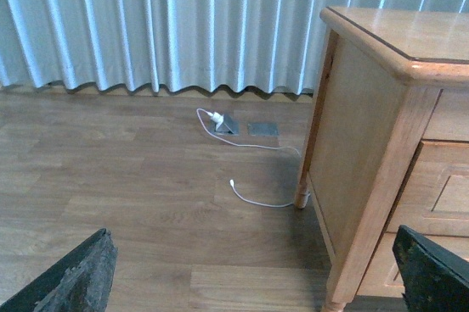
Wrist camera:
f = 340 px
### Along the tool's pointing axis, how far past the tip is the dresser?
About 11.7 inches along the axis.

### Along the tool's pointing axis, how far past the tip is the top drawer at x=460, y=119?
About 11.5 inches along the axis.

### How far do I need to slide sideways to line up with the dresser?
8.3 inches right or so.

### If you want to line up with the top drawer at x=460, y=119, is it a left or a right move?
Right for the top drawer at x=460, y=119.

